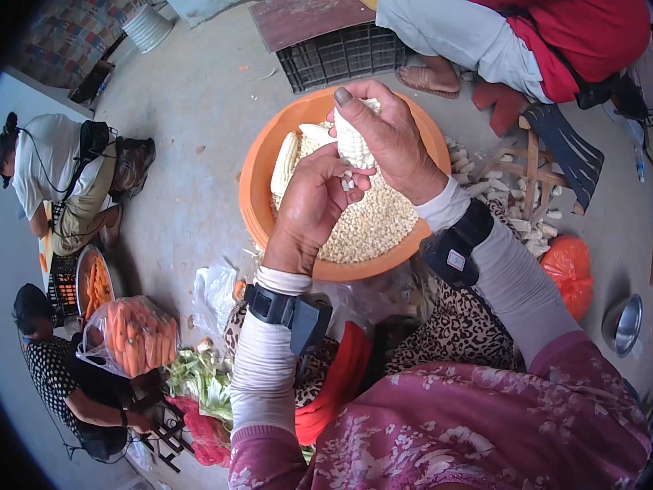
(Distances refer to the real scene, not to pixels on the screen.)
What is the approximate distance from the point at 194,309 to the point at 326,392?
2.045ft

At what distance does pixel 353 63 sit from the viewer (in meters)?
0.710

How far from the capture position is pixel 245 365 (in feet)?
0.849

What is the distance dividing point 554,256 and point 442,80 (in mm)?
692

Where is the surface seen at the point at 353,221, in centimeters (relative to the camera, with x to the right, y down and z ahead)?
(7.1, -6.3, 66.1)

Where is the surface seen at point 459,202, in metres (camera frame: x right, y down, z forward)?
(0.128, -0.041, 0.217)

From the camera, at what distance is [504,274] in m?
0.221

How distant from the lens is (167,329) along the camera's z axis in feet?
2.529

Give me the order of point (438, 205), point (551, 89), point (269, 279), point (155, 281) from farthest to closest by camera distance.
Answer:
point (155, 281) > point (551, 89) > point (269, 279) > point (438, 205)

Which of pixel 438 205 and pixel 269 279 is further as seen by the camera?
pixel 269 279

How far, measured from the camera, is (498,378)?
0.203 meters

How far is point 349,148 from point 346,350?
13.60 inches

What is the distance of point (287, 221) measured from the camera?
0.235 m

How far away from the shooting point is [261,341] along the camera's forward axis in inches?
10.01

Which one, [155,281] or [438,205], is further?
[155,281]

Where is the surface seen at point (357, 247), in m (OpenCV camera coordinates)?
(0.079, 0.007, 0.627)

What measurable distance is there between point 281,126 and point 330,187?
0.437 m

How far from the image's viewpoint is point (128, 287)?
88.9cm

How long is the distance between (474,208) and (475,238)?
32 millimetres

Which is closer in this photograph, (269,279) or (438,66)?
(269,279)

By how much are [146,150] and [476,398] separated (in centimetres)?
139.6

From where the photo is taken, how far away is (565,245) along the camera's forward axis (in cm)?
53.7

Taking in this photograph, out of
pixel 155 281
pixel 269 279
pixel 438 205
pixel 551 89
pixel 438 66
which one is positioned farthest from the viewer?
pixel 155 281
